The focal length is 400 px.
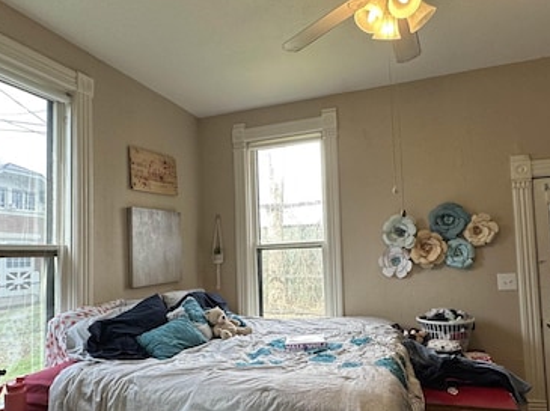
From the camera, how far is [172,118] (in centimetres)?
376

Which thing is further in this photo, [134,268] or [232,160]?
[232,160]

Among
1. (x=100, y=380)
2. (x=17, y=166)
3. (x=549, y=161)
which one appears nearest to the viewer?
(x=100, y=380)

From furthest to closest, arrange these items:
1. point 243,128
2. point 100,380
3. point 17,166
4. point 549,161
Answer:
point 243,128 > point 549,161 > point 17,166 > point 100,380

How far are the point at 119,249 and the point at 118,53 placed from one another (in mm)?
1381

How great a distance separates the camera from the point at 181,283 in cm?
365

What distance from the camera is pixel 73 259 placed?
2.60 meters

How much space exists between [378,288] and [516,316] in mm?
1040

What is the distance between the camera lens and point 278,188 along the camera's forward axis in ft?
12.6

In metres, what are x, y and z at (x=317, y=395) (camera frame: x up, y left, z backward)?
(-0.76, -0.17, -1.53)

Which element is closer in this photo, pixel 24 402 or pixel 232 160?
pixel 24 402

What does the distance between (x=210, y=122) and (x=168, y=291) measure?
1.72m

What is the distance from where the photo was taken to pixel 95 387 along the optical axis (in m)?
1.84

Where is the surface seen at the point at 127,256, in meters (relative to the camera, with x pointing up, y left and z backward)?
(-0.40, 1.10, -3.06)

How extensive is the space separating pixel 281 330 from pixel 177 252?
4.17ft

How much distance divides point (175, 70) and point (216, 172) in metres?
1.12

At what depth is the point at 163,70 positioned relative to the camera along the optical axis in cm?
317

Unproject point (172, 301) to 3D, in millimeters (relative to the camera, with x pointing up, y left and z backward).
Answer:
(-711, 733, -2902)

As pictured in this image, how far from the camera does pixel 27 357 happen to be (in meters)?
2.34

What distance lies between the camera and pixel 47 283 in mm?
2509

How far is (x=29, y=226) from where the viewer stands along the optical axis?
8.10 feet

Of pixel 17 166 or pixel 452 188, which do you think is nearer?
pixel 17 166

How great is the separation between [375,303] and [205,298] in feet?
4.63
